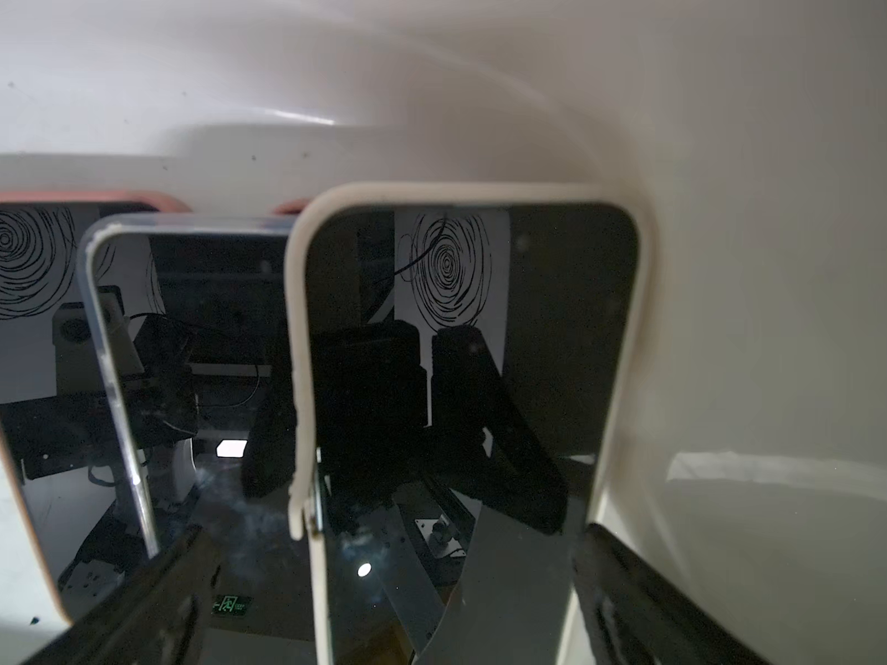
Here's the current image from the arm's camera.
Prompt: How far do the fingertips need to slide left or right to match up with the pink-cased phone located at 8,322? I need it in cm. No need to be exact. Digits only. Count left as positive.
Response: 11

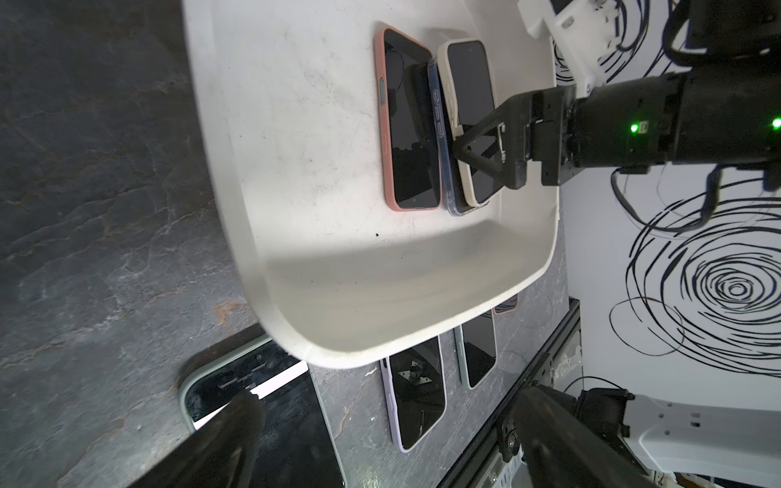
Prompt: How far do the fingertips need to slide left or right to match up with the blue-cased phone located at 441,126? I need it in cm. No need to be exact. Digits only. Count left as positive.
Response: -5

